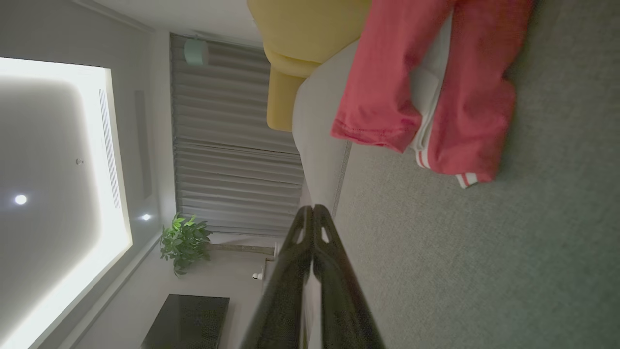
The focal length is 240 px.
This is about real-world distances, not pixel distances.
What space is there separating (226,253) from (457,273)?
397.1 cm

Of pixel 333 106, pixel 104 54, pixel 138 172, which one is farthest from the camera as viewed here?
pixel 138 172

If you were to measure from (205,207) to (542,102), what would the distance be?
4.434m

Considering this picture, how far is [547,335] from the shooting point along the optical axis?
10.0cm

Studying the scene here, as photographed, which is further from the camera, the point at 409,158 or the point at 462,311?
the point at 409,158

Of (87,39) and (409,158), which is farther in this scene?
(87,39)

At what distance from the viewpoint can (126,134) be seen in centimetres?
300.7

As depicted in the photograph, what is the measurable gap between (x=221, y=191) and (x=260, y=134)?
3.885ft

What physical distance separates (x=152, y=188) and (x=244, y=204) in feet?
4.807

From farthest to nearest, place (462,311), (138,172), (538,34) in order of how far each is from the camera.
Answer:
(138,172) → (462,311) → (538,34)

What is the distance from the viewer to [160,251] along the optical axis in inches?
141.53

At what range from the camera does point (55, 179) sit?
7.025ft

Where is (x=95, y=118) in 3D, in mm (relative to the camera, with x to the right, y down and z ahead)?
(-2352, -818, 2531)

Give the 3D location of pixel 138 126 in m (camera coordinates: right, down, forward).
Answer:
(-2.370, -0.929, 3.234)

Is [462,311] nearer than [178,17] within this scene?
Yes

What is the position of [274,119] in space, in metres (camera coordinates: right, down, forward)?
(-0.428, -0.887, 2.849)

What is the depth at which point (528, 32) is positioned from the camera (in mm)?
119

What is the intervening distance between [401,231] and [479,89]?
0.123 m

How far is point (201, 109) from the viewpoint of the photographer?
11.455ft

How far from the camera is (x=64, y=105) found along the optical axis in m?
2.142

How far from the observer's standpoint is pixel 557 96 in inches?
4.13

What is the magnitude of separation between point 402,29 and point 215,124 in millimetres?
3856

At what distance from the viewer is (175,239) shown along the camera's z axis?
10.789 ft
